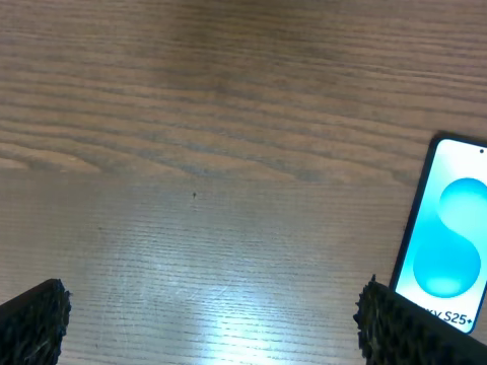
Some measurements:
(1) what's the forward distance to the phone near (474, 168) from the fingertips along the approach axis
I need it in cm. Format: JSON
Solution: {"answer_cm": 17.2}
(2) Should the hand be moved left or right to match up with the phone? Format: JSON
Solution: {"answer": "right"}
